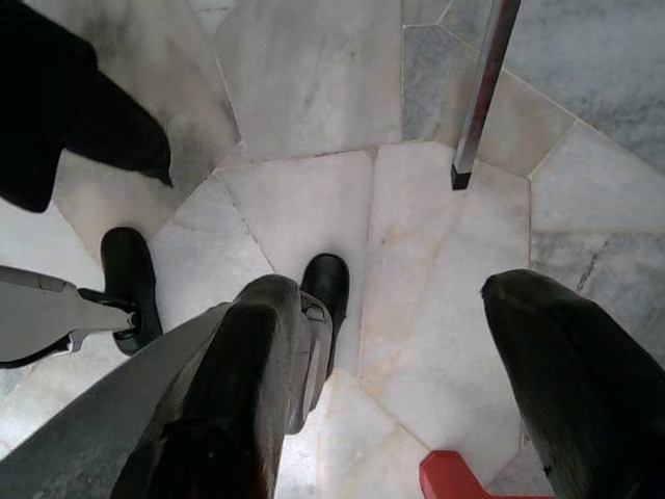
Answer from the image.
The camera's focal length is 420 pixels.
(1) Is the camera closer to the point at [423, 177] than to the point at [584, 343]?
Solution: Nope
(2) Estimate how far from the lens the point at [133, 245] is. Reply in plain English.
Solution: 63.0 centimetres.
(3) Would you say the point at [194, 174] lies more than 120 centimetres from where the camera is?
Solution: Nope
